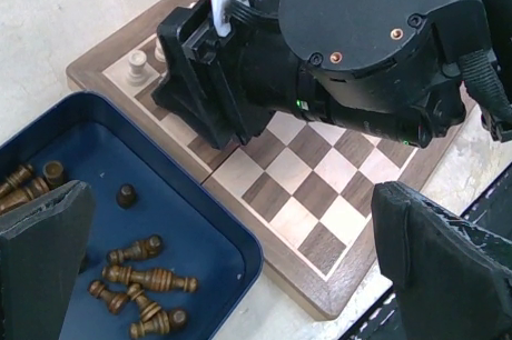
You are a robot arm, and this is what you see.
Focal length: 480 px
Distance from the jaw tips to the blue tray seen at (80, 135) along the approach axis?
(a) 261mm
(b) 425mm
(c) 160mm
(c)

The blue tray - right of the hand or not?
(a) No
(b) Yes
(a)

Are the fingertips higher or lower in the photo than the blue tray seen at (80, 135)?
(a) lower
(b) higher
(a)

